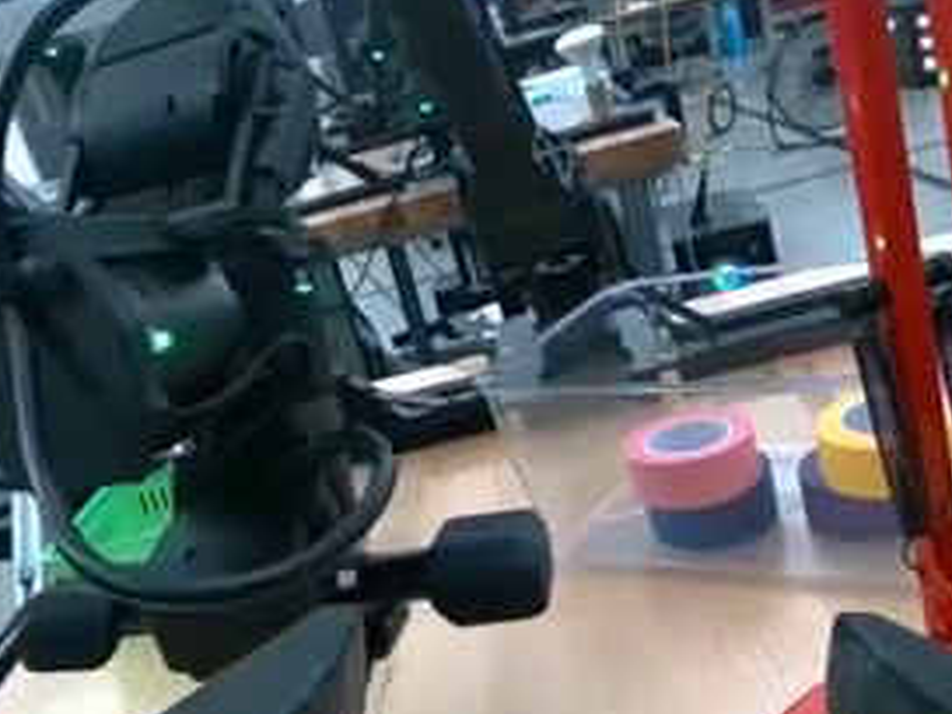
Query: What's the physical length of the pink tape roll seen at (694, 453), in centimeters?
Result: About 5.7 cm.
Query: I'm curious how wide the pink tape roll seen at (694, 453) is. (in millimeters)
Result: 40 mm, roughly.
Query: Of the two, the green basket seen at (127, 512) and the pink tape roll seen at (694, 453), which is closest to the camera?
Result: the green basket
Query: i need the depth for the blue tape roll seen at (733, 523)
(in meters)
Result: Close to 0.494 m.
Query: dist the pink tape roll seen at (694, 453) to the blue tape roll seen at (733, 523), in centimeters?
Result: About 4.0 cm apart.
